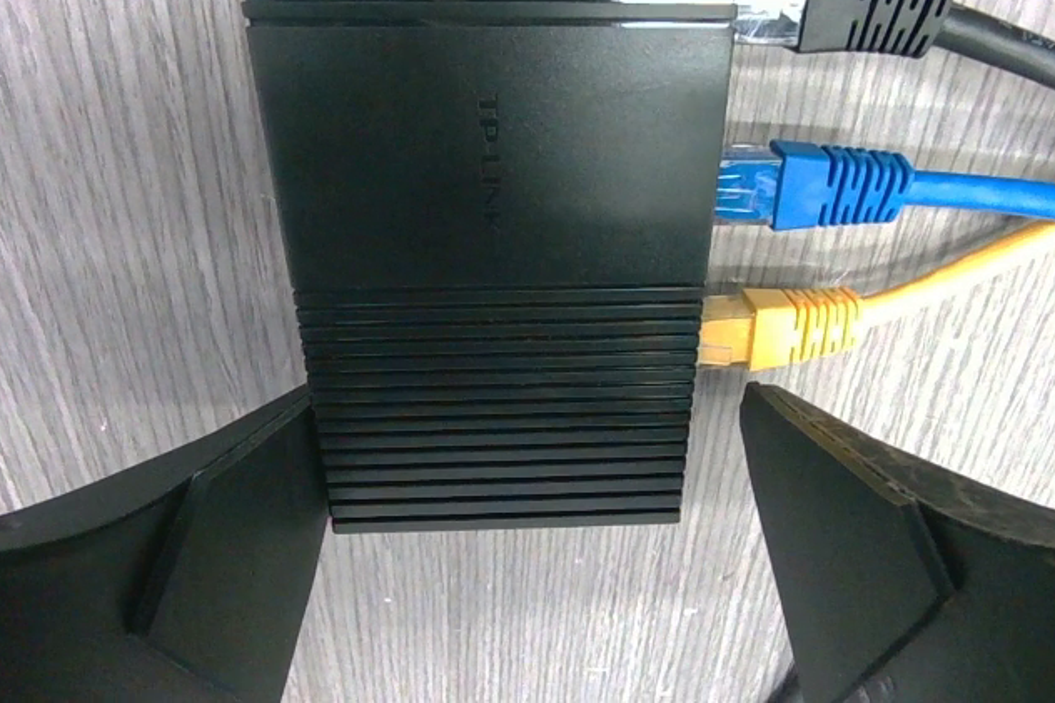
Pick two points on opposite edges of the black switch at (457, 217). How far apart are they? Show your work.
Real size ≈ 6.3 cm
Edge pixels: (281, 217), (711, 217)
Size in pixels = 711 - 281 = 430 px
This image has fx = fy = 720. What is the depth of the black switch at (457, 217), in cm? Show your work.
Distance from the camera = focal length × real size / size in pixels = 720 × 6.3 / 430 = 10.5 cm
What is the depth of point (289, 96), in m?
0.10
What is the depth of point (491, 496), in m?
0.13
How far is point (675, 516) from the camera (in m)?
0.13
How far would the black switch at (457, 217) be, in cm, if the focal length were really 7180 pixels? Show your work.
Distance from the camera = focal length × real size / size in pixels = 7180 × 6.3 / 430 = 105.2 cm
